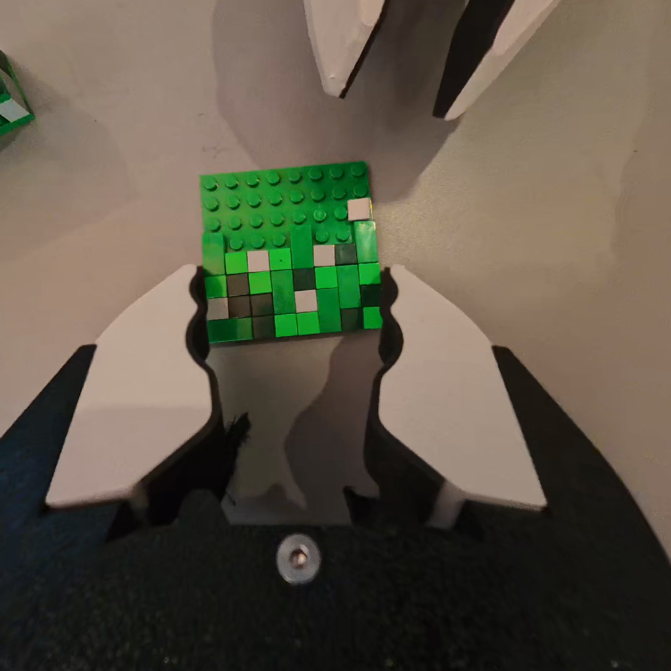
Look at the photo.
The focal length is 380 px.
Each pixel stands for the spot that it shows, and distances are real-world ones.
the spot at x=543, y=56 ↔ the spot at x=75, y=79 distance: 19.0 cm.
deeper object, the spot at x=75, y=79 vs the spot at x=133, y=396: The spot at x=75, y=79.
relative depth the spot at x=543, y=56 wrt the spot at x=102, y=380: 7.7 cm.
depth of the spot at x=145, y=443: 6.7 cm.
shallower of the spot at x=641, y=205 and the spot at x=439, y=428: The spot at x=439, y=428.
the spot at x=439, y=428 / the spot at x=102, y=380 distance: 6.9 cm.
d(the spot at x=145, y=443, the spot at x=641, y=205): 19.1 cm.
